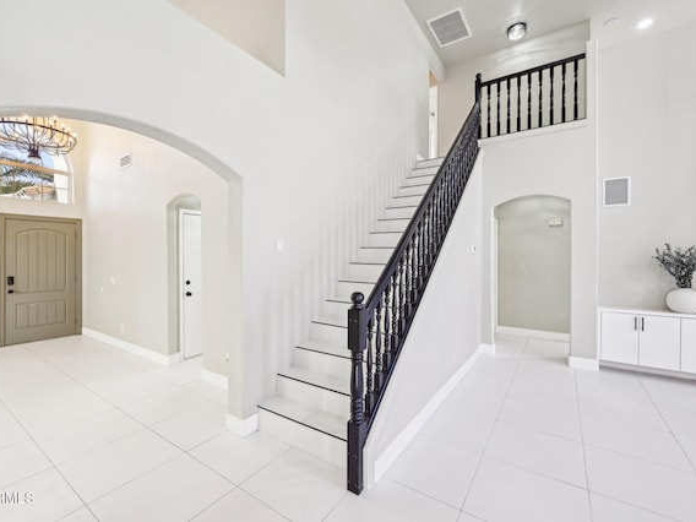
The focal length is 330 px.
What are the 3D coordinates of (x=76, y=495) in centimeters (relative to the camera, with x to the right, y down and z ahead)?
(-174, 150, 204)

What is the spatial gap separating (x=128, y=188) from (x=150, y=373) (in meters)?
2.95

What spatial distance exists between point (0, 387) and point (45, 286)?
2.84 metres

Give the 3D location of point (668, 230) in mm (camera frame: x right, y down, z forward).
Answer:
(4176, -392, 4414)

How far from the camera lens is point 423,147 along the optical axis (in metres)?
6.35

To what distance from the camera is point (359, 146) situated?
13.9 feet

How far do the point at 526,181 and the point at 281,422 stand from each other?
4544 mm

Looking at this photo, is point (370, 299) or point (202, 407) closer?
point (370, 299)

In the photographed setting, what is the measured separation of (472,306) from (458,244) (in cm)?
108

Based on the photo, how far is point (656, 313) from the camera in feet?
13.5

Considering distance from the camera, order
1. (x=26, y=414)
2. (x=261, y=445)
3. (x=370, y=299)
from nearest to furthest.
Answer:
(x=370, y=299) → (x=261, y=445) → (x=26, y=414)

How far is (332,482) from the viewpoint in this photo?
2.18 m

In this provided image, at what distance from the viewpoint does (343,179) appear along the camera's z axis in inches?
154

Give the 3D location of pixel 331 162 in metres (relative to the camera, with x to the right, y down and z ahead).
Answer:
(-0.19, -1.12, 3.71)

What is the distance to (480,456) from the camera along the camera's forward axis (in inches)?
98.0

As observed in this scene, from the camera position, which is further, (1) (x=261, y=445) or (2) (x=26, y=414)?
(2) (x=26, y=414)

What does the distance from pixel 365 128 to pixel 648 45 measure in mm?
3996

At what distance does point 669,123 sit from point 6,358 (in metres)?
9.92

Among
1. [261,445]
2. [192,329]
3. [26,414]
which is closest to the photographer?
[261,445]

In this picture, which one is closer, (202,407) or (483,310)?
(202,407)

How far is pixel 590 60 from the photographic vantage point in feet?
14.7

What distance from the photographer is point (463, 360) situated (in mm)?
4145

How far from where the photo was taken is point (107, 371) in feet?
13.9
